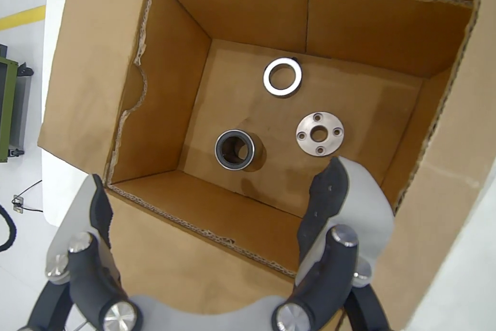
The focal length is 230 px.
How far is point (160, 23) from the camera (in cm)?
23.8
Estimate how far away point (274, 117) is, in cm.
32.7
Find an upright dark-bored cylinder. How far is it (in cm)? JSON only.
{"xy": [233, 150], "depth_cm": 31.3}
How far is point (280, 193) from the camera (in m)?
0.33
